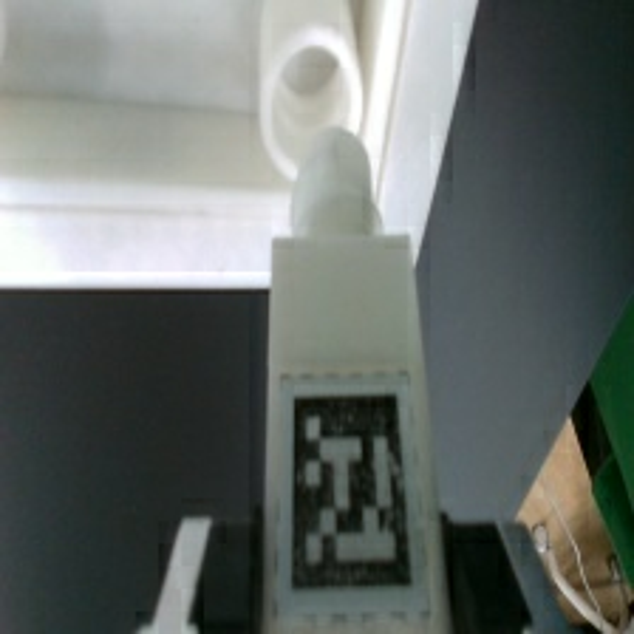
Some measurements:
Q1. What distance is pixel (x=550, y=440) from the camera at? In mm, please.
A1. 301 millimetres

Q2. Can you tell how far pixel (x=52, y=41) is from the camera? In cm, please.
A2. 15 centimetres

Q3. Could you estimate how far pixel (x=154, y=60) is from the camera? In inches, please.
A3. 6 inches

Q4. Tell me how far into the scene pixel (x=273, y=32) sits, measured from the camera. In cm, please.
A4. 14 centimetres

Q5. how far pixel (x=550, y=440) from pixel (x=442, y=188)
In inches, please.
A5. 6 inches

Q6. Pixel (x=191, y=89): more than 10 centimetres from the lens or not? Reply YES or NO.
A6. YES

